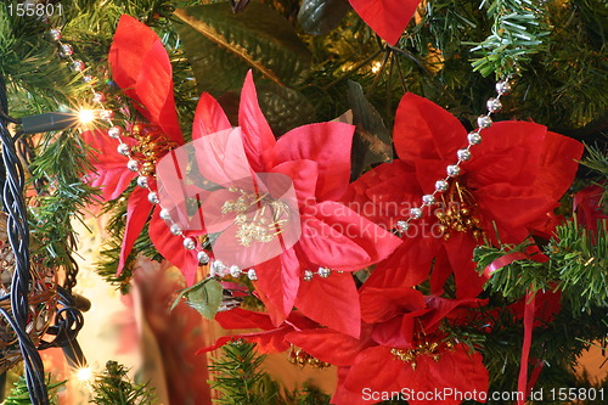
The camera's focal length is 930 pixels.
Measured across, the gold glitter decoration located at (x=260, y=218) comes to 3.9 centimetres.
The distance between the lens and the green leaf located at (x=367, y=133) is 58.9 centimetres.
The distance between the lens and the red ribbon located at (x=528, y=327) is 61.6 centimetres.
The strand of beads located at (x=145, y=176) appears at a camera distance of 62.1 centimetres.
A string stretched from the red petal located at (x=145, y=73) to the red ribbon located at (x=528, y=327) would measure 30.2 centimetres.
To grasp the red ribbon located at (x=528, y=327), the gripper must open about 0.6 centimetres.
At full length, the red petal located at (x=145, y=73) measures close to 9.2 centimetres.
